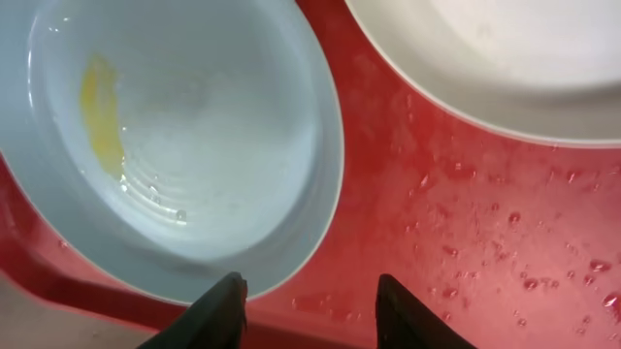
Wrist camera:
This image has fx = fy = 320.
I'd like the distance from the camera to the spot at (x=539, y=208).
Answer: 13.6 cm
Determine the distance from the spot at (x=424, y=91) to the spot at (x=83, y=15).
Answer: 16.7 cm
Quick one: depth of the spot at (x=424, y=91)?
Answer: 11.4 cm
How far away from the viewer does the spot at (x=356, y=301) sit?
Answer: 17.6 cm
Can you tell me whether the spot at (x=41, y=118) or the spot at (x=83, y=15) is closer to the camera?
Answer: the spot at (x=83, y=15)
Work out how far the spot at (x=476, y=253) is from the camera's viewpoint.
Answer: 15.0 cm
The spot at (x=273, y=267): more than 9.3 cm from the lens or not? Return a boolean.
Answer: true
